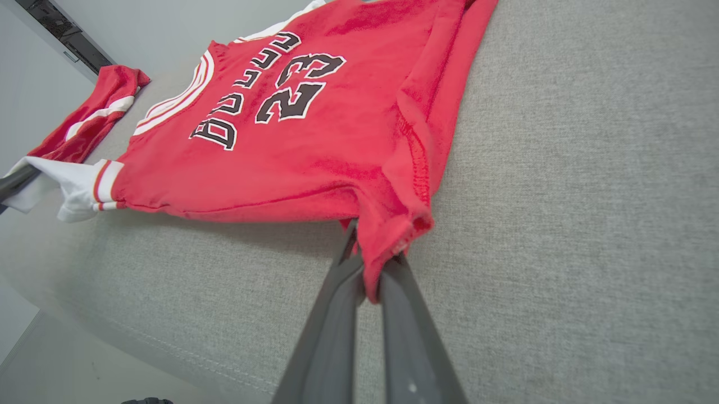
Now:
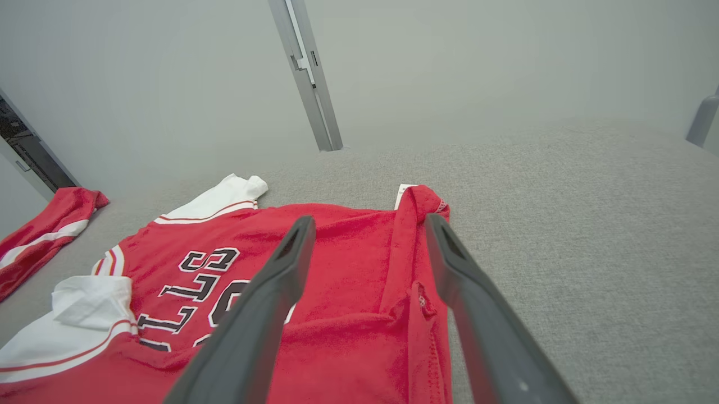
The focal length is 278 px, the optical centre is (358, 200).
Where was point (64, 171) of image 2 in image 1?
[112, 63]
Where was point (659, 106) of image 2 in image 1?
out of view
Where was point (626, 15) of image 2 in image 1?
out of view
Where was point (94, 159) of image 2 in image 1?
[134, 47]
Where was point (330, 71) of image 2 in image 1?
out of view
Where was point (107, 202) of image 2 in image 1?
[148, 80]
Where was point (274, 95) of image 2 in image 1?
out of view
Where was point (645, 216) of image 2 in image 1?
out of view
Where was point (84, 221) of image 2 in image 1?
[130, 97]
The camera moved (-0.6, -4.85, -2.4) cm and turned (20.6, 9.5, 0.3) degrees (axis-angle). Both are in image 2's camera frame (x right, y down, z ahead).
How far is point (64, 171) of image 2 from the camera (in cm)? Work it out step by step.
In image 1: (112, 63)
Lens distortion: too large to triangulate
Depth by eye ≈ 100.1 cm
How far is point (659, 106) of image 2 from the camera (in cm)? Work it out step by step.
In image 1: out of view, so can't triangulate
Depth by eye ≈ 65.2 cm
